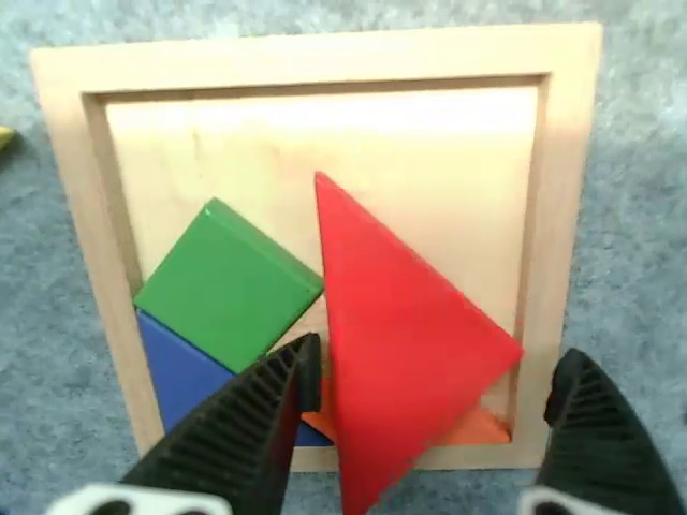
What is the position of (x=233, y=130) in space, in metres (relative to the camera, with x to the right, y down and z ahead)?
(-0.029, -0.030, 0.115)

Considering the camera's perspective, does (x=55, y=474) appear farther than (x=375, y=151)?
Yes

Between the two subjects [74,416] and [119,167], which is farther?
[74,416]

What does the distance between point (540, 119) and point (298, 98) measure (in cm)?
5.5

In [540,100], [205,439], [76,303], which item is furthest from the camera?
[76,303]

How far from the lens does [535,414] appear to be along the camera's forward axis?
137mm

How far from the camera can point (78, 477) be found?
0.530 feet

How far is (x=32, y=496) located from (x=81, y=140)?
13.1cm

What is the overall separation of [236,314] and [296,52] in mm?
64

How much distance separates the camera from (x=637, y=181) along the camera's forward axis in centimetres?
12.0

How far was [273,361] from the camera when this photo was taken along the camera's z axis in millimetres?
110

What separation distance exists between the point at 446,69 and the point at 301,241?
54mm

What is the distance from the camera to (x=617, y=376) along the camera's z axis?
14.1 cm

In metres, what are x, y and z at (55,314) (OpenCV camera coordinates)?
(-0.086, 0.016, 0.138)

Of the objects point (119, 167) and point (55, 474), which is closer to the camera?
point (119, 167)

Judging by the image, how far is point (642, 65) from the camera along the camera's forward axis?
110 mm

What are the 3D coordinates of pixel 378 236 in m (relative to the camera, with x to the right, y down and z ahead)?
(0.005, -0.005, 0.113)

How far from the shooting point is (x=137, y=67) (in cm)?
10.5

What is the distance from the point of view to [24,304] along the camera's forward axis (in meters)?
0.137

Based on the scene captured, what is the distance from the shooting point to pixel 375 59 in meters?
0.103

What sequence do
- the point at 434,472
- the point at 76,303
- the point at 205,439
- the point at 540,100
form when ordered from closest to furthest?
the point at 205,439, the point at 540,100, the point at 76,303, the point at 434,472

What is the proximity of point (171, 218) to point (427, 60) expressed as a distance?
7.3 centimetres

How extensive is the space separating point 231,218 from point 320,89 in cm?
3.7
